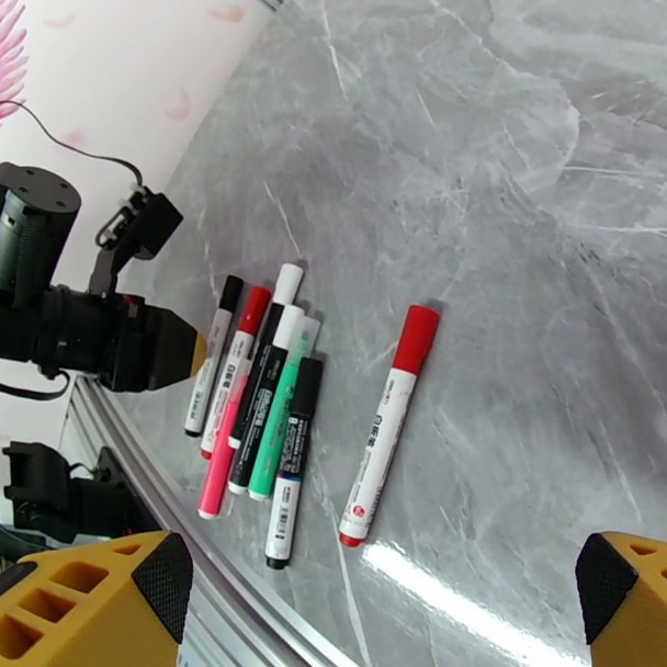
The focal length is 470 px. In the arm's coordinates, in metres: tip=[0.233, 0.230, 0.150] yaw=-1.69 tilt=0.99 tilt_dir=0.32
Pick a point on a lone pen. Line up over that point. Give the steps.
Lone pen: at (379, 440)
Spot straight below the gripper: (552, 526)
Error right in the picture ≈ -0.090 m
Error up in the picture ≈ 0.054 m
Picture right, in the arm's axes = (cos(yaw), sin(yaw)) = (cos(-1.69), sin(-1.69)) = (-0.119, -0.993)
Picture up, in the arm's axes = (-sin(yaw), cos(yaw)) = (0.993, -0.119)
Move = error right · picture right + error up · picture up = -0.090 · (-0.119, -0.993) + 0.054 · (0.993, -0.119) = (0.064, 0.083) m
Target = tip + move = (0.233, 0.230) + (0.064, 0.083) = (0.297, 0.313) m
Length of the move = √(0.064² + 0.083²) = 0.105 m
Lined up to begin with (within 0.02 m)? 0.105 ≥ 0.02, so no
